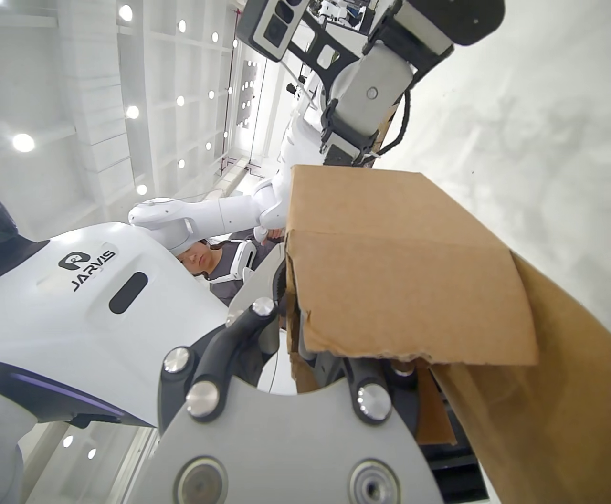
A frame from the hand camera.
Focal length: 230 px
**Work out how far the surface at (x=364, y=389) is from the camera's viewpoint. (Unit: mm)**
57 mm

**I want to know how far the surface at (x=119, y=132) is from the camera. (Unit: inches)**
161 in

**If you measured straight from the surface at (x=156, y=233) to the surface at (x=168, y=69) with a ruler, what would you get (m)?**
5.74 m

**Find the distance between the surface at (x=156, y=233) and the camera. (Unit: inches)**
19 in

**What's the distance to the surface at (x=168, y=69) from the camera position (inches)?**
172 in

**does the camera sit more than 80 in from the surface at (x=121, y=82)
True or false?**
true

